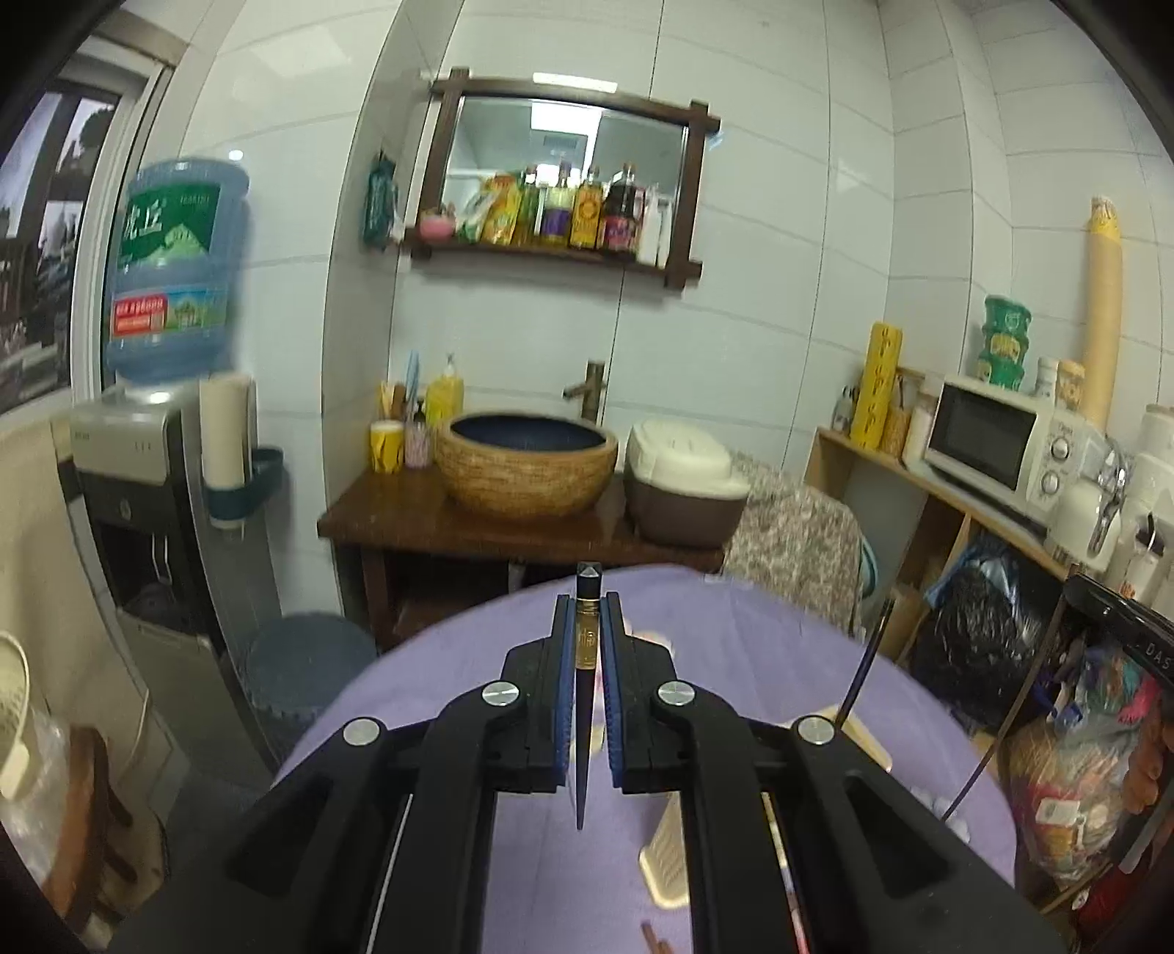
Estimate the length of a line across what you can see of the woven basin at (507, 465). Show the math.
True span ≈ 34.7 cm
Edge pixels: (435, 457), (610, 475)
Span in pixels = √((610 - 435)² + (475 - 457)²) = 176 px
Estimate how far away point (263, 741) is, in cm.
68.1
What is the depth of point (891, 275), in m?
1.125
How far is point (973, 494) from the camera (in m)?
0.790
